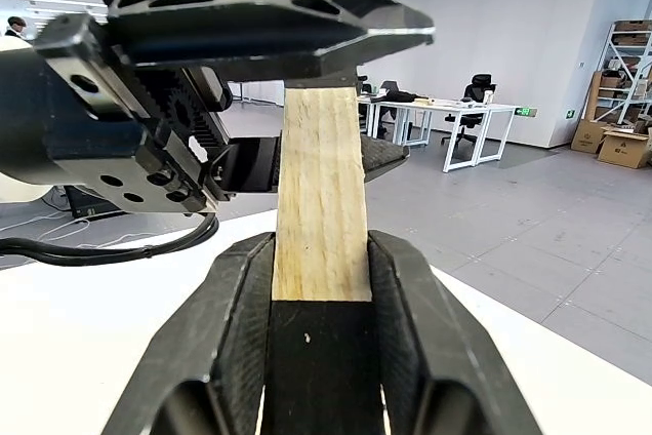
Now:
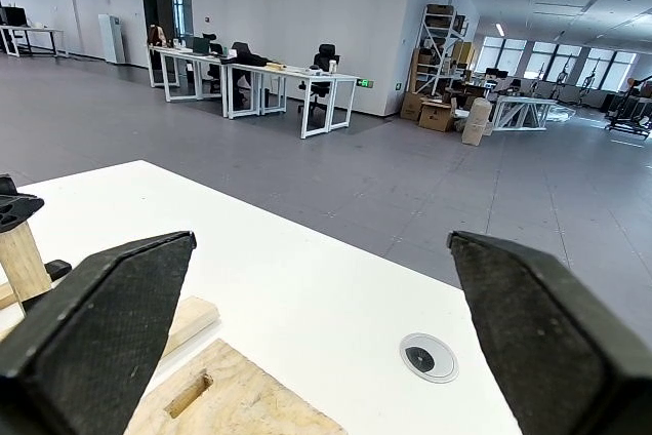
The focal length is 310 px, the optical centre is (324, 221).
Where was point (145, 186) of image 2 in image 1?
hidden
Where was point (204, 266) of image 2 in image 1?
hidden
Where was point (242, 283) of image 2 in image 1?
hidden
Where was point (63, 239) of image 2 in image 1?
hidden
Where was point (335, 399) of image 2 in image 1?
out of view
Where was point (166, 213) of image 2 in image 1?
hidden
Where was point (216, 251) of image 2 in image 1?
hidden
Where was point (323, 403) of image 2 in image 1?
out of view
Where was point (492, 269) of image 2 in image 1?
on the gripper
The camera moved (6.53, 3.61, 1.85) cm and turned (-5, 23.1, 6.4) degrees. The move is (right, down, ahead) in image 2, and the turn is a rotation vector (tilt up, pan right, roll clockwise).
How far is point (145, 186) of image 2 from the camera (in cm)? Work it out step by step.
Match in image 1: hidden, so can't triangulate
Estimated depth ≈ 58.6 cm
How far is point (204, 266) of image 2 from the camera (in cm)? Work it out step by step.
Match in image 1: hidden, so can't triangulate
Estimated depth ≈ 40.6 cm
